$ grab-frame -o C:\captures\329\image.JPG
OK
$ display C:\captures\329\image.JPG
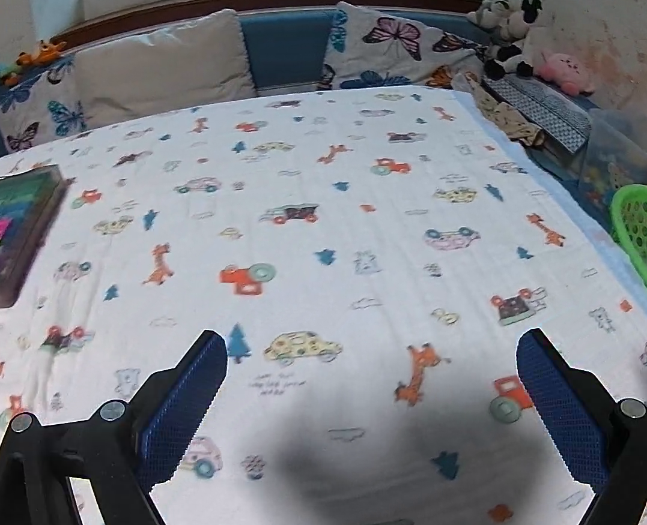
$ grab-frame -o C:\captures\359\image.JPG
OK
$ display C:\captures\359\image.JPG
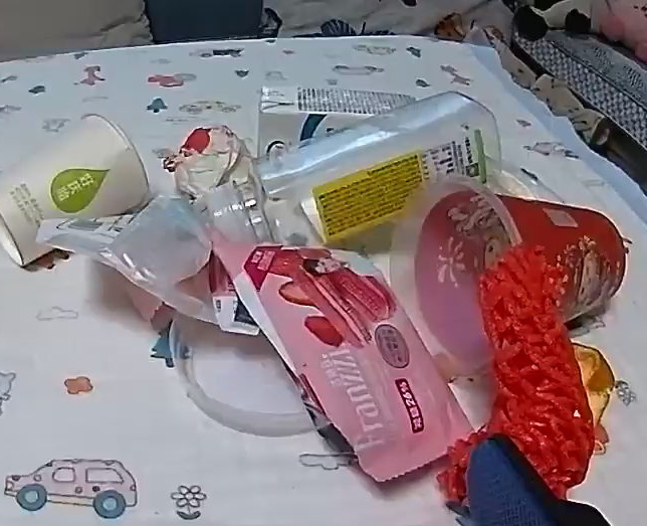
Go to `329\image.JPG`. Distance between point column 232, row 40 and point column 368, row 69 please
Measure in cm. roughly 47 centimeters
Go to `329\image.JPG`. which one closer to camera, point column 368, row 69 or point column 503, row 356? point column 503, row 356
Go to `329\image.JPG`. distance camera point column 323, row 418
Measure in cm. roughly 21 centimeters
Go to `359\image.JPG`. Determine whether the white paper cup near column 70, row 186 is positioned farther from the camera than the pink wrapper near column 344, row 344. yes
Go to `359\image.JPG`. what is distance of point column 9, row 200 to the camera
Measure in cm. roughly 30 centimeters
